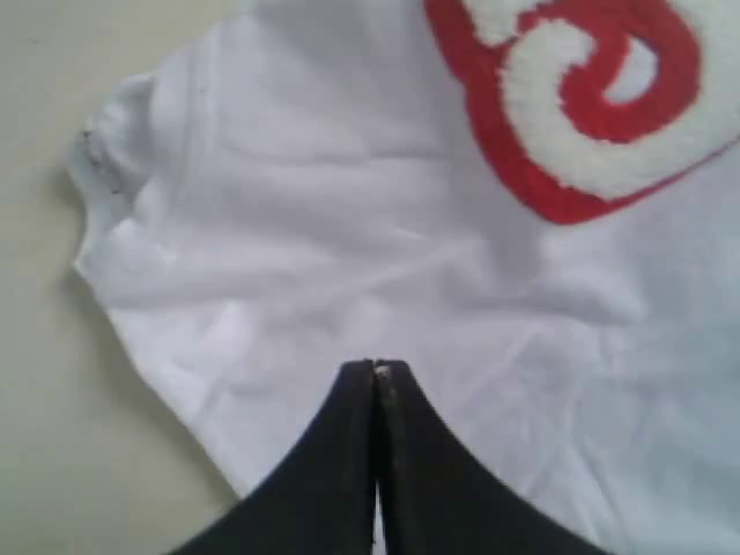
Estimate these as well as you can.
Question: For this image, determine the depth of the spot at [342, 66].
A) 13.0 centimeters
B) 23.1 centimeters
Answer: B

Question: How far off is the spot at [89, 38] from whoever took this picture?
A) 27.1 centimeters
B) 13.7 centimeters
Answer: A

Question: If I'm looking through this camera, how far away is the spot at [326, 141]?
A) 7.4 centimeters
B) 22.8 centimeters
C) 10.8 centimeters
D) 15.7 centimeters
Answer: B

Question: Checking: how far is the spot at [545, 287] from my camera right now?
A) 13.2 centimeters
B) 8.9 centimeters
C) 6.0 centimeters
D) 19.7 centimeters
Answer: D

